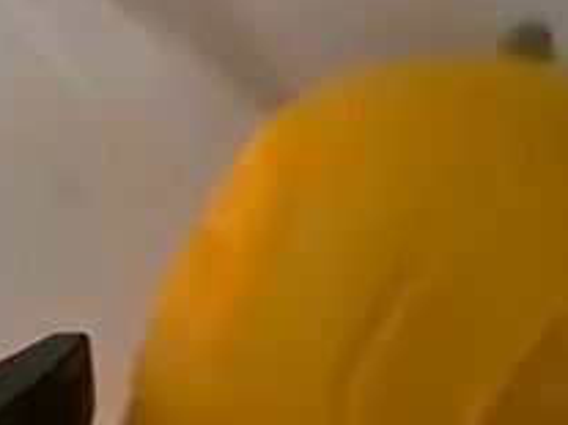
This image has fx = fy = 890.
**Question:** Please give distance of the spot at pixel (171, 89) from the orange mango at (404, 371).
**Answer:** 2.2 in

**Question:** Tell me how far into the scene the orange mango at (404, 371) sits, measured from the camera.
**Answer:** 3.3 in

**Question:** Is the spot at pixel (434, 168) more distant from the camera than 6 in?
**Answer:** nope

